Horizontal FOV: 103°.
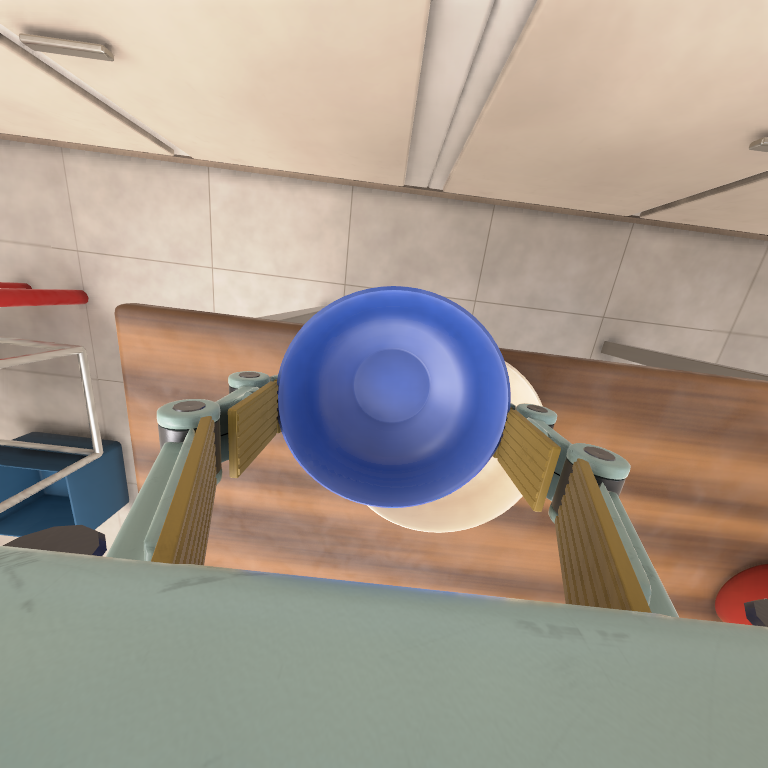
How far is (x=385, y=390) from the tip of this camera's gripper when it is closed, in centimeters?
1.4

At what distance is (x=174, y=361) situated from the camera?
28.8 centimetres

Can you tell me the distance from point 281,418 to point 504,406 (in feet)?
0.407

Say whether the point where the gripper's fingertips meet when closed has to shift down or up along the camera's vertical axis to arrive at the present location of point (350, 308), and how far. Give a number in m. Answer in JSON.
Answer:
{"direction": "up", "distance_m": 0.053}

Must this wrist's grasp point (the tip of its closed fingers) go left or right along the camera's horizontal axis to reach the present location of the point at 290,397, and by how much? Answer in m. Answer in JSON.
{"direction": "left", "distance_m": 0.058}

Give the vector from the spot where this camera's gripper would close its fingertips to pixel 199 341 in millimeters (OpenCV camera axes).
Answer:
(-177, -53, 83)

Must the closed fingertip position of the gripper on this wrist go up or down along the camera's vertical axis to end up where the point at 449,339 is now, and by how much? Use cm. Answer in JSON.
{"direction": "up", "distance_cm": 4.0}

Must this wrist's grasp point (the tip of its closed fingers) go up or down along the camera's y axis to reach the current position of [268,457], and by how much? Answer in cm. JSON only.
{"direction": "down", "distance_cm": 6.4}

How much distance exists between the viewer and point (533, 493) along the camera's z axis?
13.3 cm

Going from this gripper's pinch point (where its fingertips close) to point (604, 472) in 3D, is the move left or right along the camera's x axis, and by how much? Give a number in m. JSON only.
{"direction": "right", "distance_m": 0.077}

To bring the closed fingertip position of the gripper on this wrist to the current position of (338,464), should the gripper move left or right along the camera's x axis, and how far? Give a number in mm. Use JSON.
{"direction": "left", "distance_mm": 34}

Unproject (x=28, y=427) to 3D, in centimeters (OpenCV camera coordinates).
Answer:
(-141.3, 17.3, 120.0)

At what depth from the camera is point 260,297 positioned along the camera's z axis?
1.044 meters

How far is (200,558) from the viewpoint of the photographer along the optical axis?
82 mm

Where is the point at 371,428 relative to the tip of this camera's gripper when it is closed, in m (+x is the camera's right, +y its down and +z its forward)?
(-0.013, 0.019, 0.015)

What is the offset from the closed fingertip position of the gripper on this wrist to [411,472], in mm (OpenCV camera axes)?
(14, 46, 3)

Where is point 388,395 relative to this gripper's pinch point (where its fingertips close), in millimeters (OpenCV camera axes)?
(-1, -5, 11)

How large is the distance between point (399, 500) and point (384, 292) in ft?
0.403

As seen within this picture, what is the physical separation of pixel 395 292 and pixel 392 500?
0.123 metres

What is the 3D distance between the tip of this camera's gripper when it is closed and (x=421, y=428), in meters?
0.032
